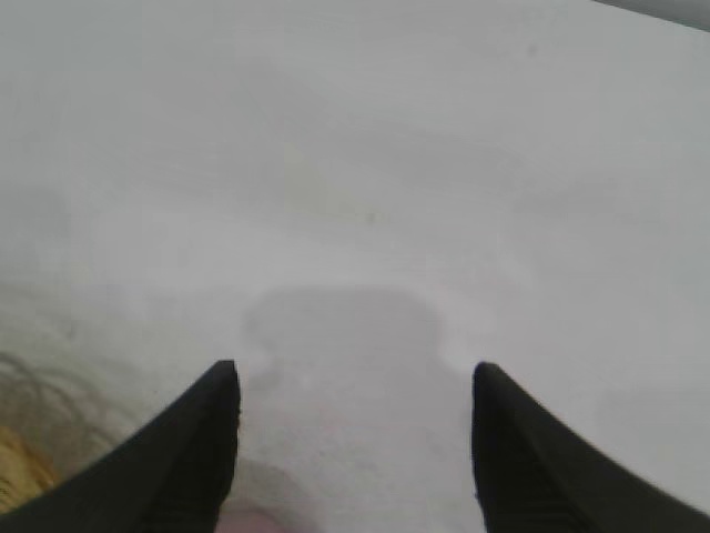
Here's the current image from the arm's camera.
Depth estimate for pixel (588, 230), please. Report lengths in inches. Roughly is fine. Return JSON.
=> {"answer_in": 10}
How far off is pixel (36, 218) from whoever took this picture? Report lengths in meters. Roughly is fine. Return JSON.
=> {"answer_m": 0.25}
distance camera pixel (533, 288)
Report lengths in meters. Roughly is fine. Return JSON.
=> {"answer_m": 0.25}
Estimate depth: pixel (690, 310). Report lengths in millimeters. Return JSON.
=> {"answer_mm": 245}
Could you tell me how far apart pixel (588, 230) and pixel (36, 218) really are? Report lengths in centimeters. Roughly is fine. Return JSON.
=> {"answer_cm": 24}
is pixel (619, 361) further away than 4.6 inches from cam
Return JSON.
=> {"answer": true}
